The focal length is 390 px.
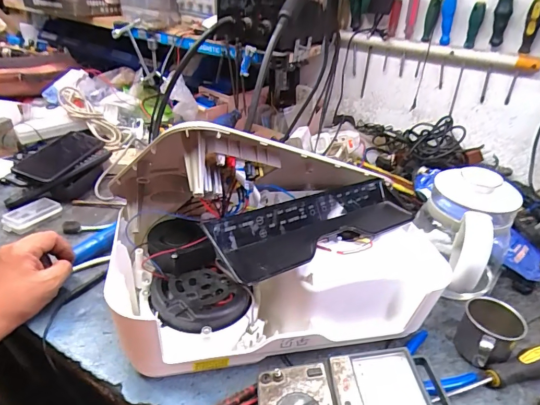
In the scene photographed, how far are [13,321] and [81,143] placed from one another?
1316 millimetres

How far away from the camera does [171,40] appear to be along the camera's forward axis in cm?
83.7

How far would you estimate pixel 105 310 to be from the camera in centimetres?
52.5

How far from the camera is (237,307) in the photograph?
18.23 inches

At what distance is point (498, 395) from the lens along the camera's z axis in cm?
45.3

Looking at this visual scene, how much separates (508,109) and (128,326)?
85.6 centimetres

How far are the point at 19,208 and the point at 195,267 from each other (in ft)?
1.231

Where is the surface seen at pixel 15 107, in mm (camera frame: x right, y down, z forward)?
(-580, -216, 907)

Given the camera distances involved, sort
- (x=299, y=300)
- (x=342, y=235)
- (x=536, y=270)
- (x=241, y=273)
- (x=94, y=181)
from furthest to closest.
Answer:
1. (x=94, y=181)
2. (x=536, y=270)
3. (x=299, y=300)
4. (x=342, y=235)
5. (x=241, y=273)

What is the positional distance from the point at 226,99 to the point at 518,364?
31.52 inches

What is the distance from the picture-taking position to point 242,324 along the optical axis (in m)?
0.461

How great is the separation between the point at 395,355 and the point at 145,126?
0.740m

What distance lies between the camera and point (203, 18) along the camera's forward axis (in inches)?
32.29

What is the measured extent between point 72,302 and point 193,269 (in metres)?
0.175

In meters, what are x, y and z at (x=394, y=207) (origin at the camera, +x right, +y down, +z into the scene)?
(0.181, 0.008, 0.560)

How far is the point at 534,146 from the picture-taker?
0.812 m

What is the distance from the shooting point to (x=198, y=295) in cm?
47.0

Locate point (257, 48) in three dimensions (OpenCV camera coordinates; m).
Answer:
(-0.023, -0.293, 0.744)

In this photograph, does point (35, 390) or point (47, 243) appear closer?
point (47, 243)

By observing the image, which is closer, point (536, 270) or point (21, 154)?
point (536, 270)

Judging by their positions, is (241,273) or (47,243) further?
(47,243)

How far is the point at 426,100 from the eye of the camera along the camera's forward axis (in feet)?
3.023

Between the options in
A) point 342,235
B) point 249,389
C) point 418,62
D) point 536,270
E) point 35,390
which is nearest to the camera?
point 249,389
